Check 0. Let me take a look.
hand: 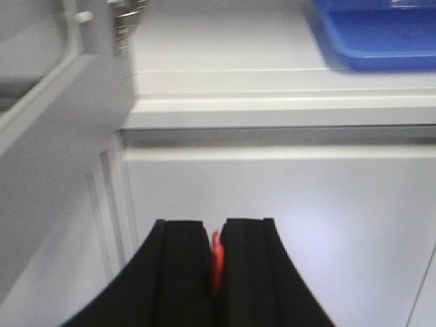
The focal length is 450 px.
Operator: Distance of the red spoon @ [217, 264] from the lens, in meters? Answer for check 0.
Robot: 0.098 meters
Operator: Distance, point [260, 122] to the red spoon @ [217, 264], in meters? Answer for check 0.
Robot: 0.434 meters
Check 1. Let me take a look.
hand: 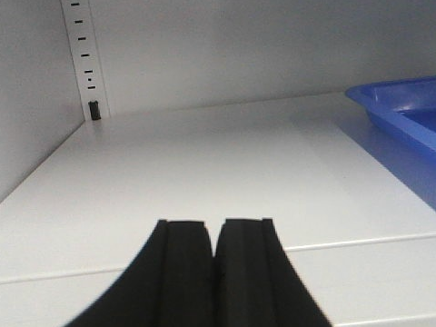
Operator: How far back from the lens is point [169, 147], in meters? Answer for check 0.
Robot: 0.555 meters
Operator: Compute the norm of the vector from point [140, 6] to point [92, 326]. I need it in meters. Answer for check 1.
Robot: 0.492 meters
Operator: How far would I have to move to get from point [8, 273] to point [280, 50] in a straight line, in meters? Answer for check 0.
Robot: 0.455 meters
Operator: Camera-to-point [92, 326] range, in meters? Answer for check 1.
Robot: 0.073 meters
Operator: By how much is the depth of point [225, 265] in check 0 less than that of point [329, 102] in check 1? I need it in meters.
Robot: 0.411 meters
